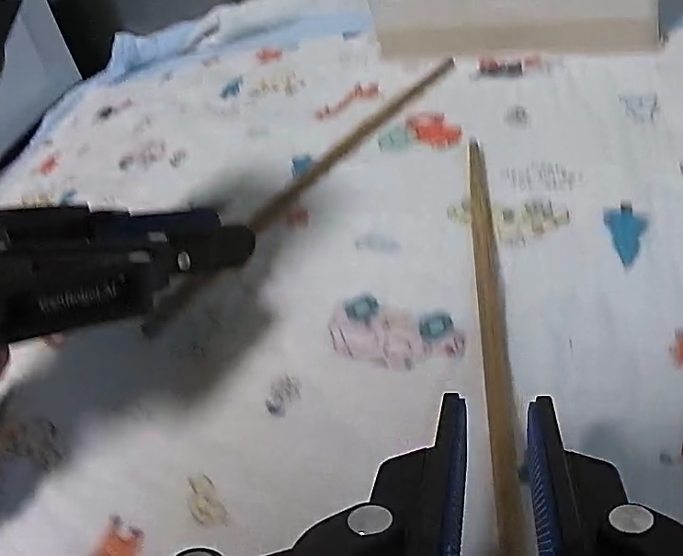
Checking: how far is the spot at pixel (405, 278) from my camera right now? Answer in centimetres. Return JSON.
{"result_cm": 21.9}

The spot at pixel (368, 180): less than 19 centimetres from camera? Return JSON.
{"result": false}

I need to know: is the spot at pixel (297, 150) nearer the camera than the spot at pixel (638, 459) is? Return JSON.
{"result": false}

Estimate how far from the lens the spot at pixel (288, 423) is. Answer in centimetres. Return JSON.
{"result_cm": 19.1}

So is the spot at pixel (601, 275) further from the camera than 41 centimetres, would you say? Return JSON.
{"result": false}

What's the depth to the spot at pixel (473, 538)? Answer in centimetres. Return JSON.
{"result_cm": 14.1}

